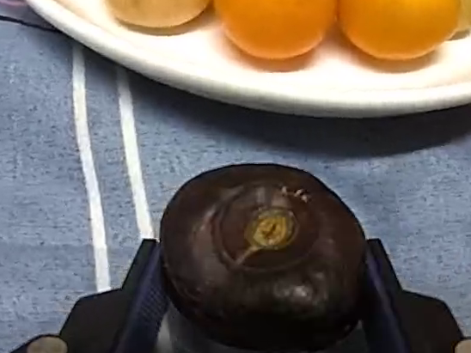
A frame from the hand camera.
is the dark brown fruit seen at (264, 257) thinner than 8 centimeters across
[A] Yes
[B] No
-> A
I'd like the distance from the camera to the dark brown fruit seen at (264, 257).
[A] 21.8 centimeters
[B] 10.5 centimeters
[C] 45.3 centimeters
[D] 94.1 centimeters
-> B
